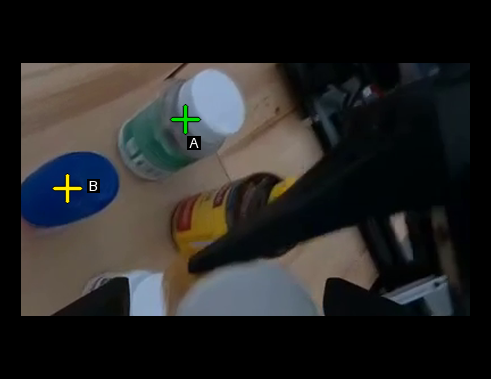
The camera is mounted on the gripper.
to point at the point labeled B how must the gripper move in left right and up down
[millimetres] left 87 / up 6
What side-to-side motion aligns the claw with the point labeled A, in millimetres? left 19
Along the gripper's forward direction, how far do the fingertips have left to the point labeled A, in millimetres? 175
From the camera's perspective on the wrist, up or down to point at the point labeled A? up
